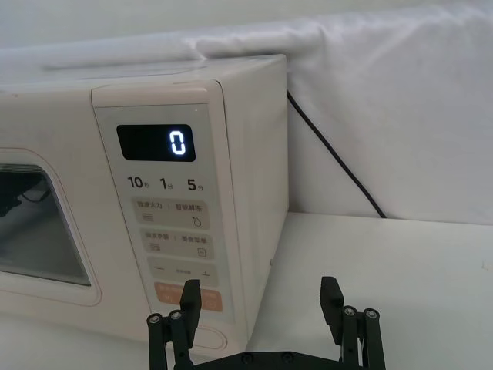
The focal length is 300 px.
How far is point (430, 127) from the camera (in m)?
0.400
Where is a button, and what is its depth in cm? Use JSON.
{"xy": [165, 269], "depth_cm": 23.6}
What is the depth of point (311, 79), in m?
0.415
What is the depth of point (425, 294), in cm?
34.0
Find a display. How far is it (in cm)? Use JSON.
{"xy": [162, 142], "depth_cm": 18.7}
